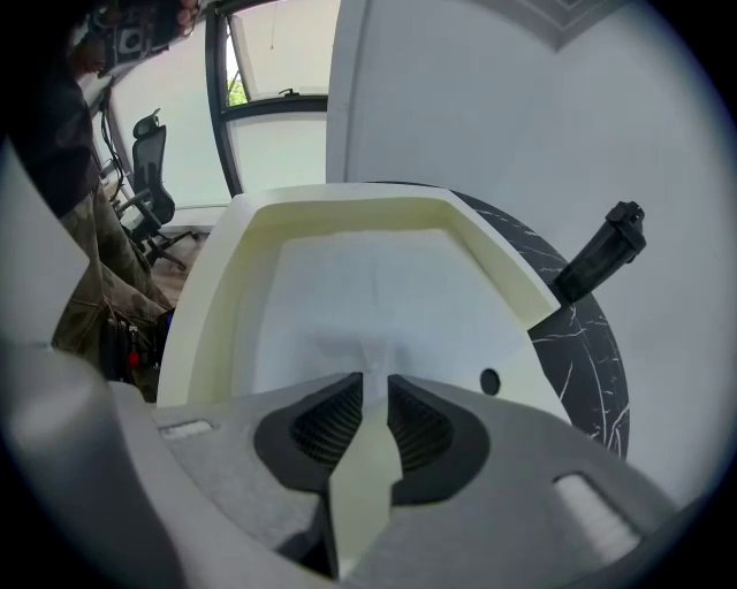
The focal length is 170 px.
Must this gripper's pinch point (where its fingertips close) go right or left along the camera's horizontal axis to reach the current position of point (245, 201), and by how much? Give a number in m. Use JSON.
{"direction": "left", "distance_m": 0.148}

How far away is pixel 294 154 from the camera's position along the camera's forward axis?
3.649 ft

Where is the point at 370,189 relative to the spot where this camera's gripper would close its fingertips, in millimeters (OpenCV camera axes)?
(5, -191, 110)

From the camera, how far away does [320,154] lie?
110.9cm

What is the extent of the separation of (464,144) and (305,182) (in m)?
1.234

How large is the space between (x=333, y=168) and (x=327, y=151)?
0.108 metres

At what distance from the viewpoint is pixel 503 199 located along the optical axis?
81.2 cm

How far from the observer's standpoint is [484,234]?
189mm

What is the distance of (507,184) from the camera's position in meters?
0.753

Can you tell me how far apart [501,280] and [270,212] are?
29.0cm

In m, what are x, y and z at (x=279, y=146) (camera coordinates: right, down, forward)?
(-0.735, -1.154, 1.055)

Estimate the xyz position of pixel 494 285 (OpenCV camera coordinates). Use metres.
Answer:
(0.161, -0.006, 0.200)

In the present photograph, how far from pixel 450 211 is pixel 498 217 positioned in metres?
0.278

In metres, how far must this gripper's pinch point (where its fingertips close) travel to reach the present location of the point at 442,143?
1.120

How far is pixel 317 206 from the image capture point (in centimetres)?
18.9

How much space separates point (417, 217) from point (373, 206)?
0.075m

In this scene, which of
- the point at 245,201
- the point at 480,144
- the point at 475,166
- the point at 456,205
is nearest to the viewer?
the point at 245,201

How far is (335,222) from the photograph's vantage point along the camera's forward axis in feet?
0.707

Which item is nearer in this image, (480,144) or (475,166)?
(480,144)

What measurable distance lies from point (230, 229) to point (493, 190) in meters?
1.249

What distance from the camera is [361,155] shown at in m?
0.856

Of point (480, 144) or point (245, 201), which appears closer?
point (245, 201)

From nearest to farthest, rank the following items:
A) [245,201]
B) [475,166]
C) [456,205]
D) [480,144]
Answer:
1. [245,201]
2. [456,205]
3. [480,144]
4. [475,166]

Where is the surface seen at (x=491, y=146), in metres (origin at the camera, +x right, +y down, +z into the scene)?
(0.654, -0.789, 0.671)

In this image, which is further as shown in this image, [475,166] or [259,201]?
[475,166]

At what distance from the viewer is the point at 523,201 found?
65.2cm
